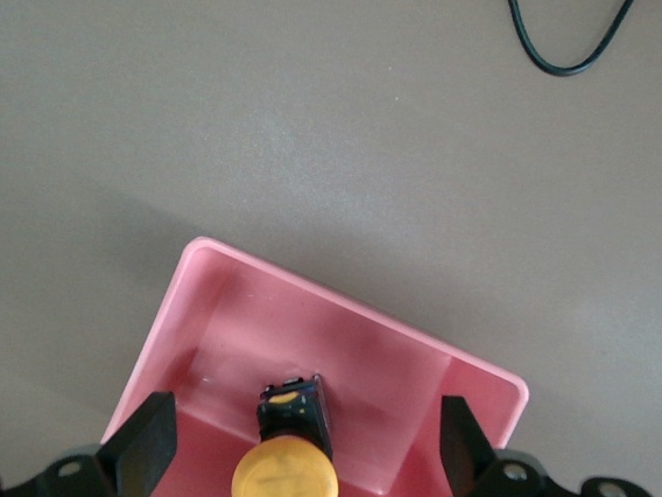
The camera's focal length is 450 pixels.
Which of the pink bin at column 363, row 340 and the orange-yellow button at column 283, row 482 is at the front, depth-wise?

the orange-yellow button

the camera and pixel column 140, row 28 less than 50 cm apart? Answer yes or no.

yes

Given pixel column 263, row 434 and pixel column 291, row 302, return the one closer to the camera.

pixel column 263, row 434

